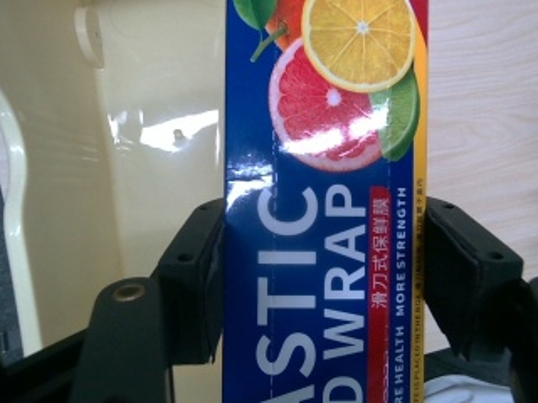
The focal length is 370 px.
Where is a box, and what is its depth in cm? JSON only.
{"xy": [328, 59], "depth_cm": 8.9}
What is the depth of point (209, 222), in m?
0.087
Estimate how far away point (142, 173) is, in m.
0.357
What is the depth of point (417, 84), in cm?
9.1
